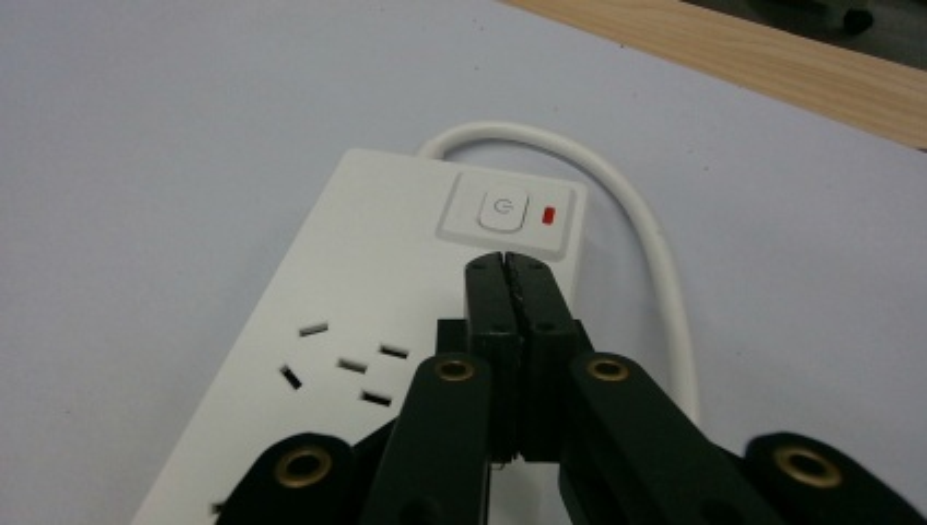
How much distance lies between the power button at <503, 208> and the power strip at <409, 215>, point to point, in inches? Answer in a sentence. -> The direct distance between the power button at <503, 208> and the power strip at <409, 215> works out to 1.1 in.
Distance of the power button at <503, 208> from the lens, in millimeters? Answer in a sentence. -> The z-distance from the camera to the power button at <503, 208> is 144 mm.
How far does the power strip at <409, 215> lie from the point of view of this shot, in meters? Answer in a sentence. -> Along the camera's viewing axis, the power strip at <409, 215> is 0.147 m out.
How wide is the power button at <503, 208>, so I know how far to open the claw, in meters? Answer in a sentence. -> A gripper closing on the power button at <503, 208> needs an opening of about 0.012 m.
